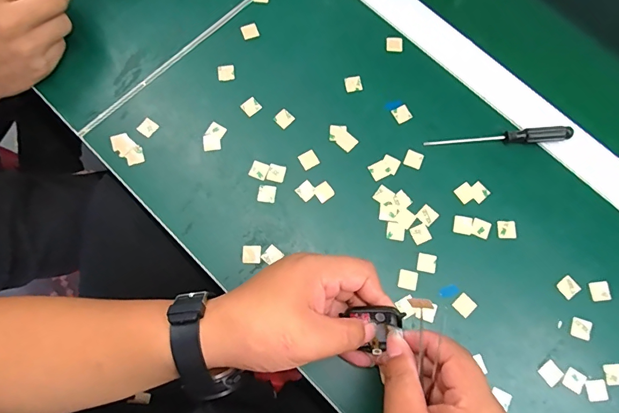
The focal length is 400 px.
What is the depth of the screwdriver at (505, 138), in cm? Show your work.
Edge pixels: (423, 144), (573, 132)
True span across the line of sight ≈ 13.9 cm
Span in the image = √((573 - 423)² + (144 - 132)²) = 150 px
Distance from the camera = focal length · true span / span in the image = 400 · 13.9 / 150 = 37.1 cm
